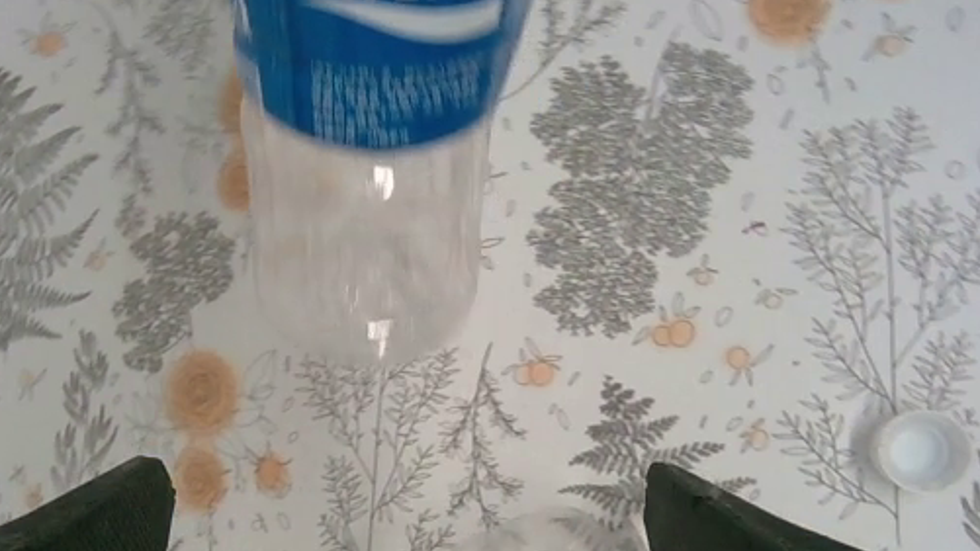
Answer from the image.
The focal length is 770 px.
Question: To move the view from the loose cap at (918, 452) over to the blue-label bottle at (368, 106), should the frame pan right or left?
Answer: left

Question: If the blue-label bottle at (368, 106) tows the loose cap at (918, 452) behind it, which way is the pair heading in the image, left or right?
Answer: left

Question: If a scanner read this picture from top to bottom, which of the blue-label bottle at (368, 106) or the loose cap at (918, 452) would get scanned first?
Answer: the blue-label bottle

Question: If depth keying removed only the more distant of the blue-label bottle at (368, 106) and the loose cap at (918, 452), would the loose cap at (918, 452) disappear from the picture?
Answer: yes

